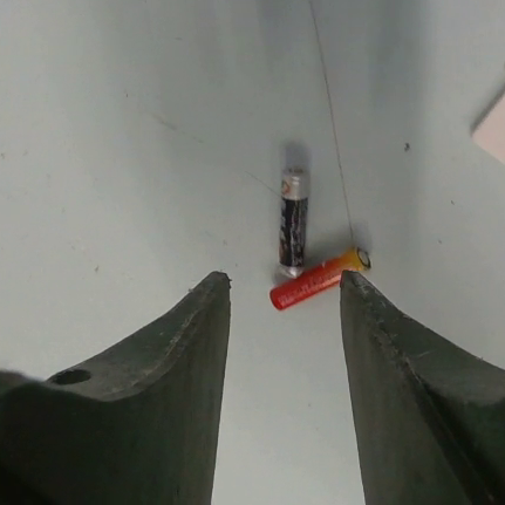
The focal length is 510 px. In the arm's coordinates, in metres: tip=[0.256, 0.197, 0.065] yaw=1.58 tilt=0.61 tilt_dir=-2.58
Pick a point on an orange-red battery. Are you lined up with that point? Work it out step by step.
Orange-red battery: at (321, 277)
Where the gripper would land if it went straight down: (330, 225)
Offset right in the image: about -0.001 m
Offset up in the image: about -0.019 m
Image right, in the arm's axes = (cos(yaw), sin(yaw)) = (cos(1.58), sin(1.58)) = (-0.009, 1.000)
Image up, in the arm's axes = (-sin(yaw), cos(yaw)) = (-1.000, -0.009)
Move = offset right * image right + offset up * image up = -0.001 * (-0.009, 1.000) + (-0.019) * (-1.000, -0.009) = (0.019, -0.001) m
Target = tip + move = (0.256, 0.197) + (0.019, -0.001) = (0.275, 0.196) m
Distance to move = sqrt(0.019^2 + (-0.001)^2) = 0.019 m
Lined up (within 0.02 m)? 0.019 < 0.02, so yes
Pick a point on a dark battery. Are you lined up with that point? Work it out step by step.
Dark battery: at (294, 176)
Where the gripper would land if it went straight down: (330, 225)
Offset right in the image: about -0.014 m
Offset up in the image: about 0.019 m
Image right, in the arm's axes = (cos(yaw), sin(yaw)) = (cos(1.58), sin(1.58)) = (-0.009, 1.000)
Image up, in the arm's axes = (-sin(yaw), cos(yaw)) = (-1.000, -0.009)
Move = offset right * image right + offset up * image up = -0.014 * (-0.009, 1.000) + 0.019 * (-1.000, -0.009) = (-0.019, -0.014) m
Target = tip + move = (0.256, 0.197) + (-0.019, -0.014) = (0.237, 0.183) m
Distance to move = sqrt((-0.019)^2 + (-0.014)^2) = 0.024 m
Lined up (within 0.02 m)? 0.024 >= 0.02, so no
